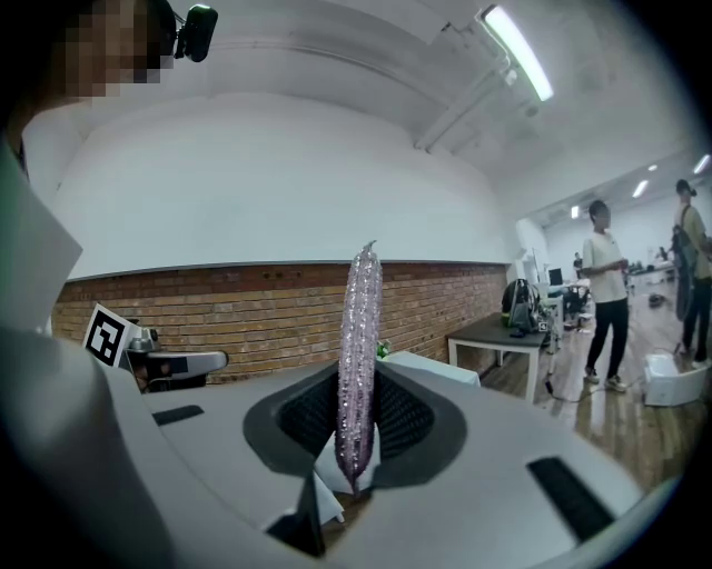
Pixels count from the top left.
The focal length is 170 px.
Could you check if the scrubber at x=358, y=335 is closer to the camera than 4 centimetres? no
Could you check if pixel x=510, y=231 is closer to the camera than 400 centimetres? yes
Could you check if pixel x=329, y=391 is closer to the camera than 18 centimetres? yes
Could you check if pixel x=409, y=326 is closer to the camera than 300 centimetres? yes
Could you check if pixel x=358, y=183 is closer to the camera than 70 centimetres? no
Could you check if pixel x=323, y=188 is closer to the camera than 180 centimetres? yes
